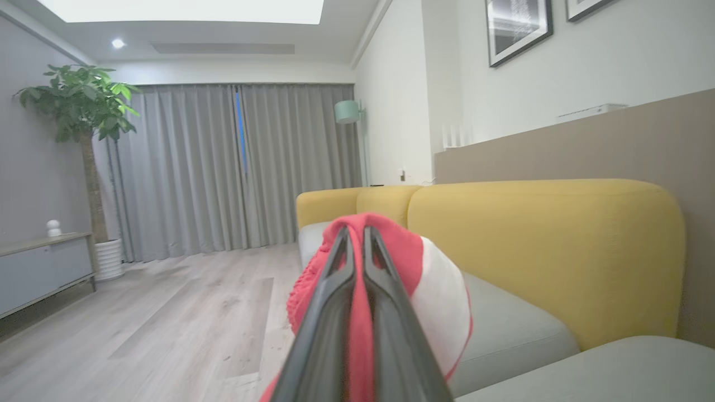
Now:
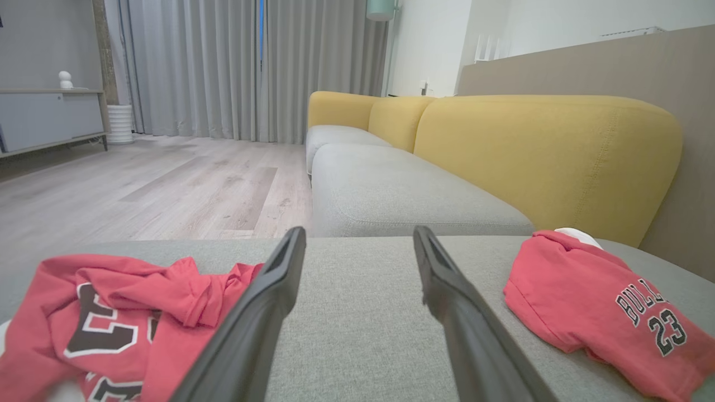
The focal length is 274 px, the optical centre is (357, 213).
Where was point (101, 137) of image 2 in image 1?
[90, 278]
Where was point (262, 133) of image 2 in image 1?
[254, 238]
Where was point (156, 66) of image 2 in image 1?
[145, 195]
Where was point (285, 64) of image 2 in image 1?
[268, 173]
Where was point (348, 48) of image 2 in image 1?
[324, 148]
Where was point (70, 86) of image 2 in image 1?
[58, 233]
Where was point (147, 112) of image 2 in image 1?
[136, 240]
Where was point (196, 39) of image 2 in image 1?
[182, 166]
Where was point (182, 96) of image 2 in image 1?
[171, 219]
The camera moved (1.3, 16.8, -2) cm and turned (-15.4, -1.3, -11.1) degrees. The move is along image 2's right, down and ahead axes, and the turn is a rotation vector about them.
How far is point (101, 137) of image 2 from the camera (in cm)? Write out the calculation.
Same point in image 1: (90, 278)
Lens distortion: too large to triangulate
Depth: about 218.9 cm
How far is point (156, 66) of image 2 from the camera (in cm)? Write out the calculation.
Same point in image 1: (145, 195)
Lens distortion: too large to triangulate
Depth: about 293.3 cm
